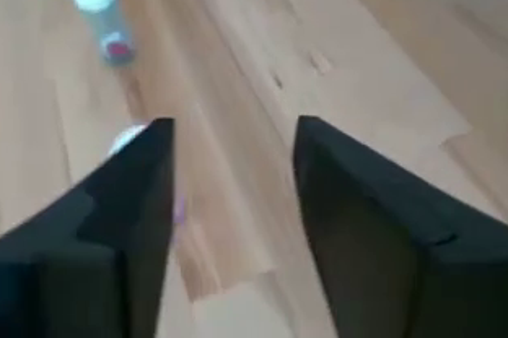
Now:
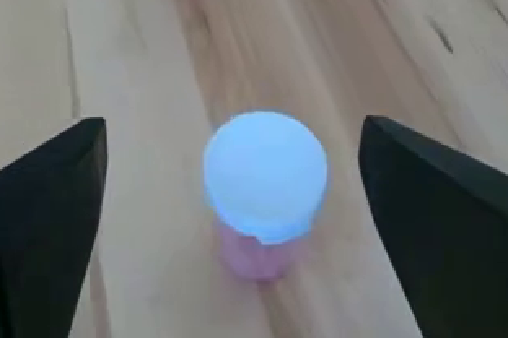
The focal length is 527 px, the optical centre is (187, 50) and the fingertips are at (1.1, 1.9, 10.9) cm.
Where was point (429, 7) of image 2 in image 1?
[270, 64]
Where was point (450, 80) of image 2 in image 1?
[280, 106]
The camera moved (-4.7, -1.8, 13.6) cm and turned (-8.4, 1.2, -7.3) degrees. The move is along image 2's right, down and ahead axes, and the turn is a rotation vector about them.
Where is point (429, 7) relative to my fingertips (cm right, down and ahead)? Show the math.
In image 1: (270, 64)
Lens distortion: small
With the camera's turn undone = (270, 64) rotated by (8.4, -1.2, 7.3) degrees = (262, -3)
Disparity in x = 262 − 429 = -167 px
Pixels from centre = 262 − 187 = 75 px
Depth = (focal length × move right − pixels from centre × move ahead) ÷ disparity = (527 × (-4.7) − 75 × 13.6) ÷ (-167) = (-2476.9 − 1020) ÷ (-167) = -3496.9 ÷ (-167) = 20.9 cm
Right of the camera = (x − centre x) × depth ÷ focal length = (429 − 187) × 20.9 ÷ 527 = 9.6 cm
Down from the camera = (y − centre y) × depth ÷ focal length = (7 − 50) × 20.9 ÷ 527 = -1.7 cm
Offset = (right, down, depth) − fingertips = (9.6, -1.7, 20.9) − (1.1, 1.9, 10.9) = (8.5, -3.6, 10.0) cm
Between the fingers? no
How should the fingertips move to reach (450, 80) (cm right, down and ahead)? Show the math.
In image 1: (280, 106)
Lens distortion: small
With the camera's turn undone = (280, 106) rotated by (8.4, -1.2, 7.3) degrees = (265, 39)
Disparity in x = 265 − 450 = -185 px
Pixels from centre = 265 − 187 = 78 px
Depth = (focal length × move right − pixels from centre × move ahead) ÷ disparity = (527 × (-4.7) − 78 × 13.6) ÷ (-185) = (-2476.9 − 1060.8) ÷ (-185) = -3537.7 ÷ (-185) = 19.1 cm
Right of the camera = (x − centre x) × depth ÷ focal length = (450 − 187) × 19.1 ÷ 527 = 9.5 cm
Down from the camera = (y − centre y) × depth ÷ focal length = (80 − 50) × 19.1 ÷ 527 = 1.1 cm
Offset = (right, down, depth) − fingertips = (9.5, 1.1, 19.1) − (1.1, 1.9, 10.9) = (8.4, -0.8, 8.2) cm
Between the fingers? no
